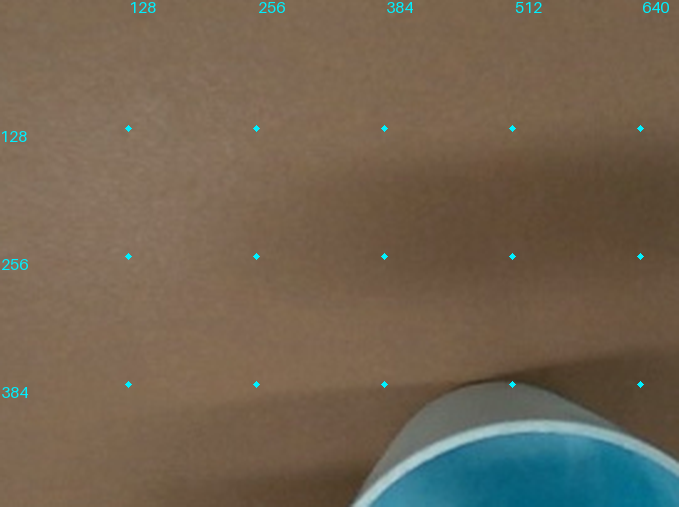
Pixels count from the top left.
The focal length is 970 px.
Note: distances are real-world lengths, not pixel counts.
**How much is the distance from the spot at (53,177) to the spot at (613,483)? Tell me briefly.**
It's about 6.1 in.

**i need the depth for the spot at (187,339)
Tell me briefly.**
The camera is 9.3 in from the spot at (187,339).

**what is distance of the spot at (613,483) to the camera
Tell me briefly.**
9.0 in, roughly.

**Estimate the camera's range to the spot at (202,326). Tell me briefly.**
It's 9.3 in away.

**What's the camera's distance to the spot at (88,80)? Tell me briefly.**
Its depth is about 9.3 in.

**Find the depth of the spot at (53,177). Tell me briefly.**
Roughly 9.4 in from the viewpoint.

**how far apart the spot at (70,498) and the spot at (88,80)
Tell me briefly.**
Looks like 4.1 in.

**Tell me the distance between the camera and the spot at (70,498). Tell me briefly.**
Depth: 9.5 in.

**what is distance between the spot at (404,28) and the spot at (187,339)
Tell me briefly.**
About 3.6 in apart.

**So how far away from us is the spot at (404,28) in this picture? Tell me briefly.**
Roughly 9.0 in.

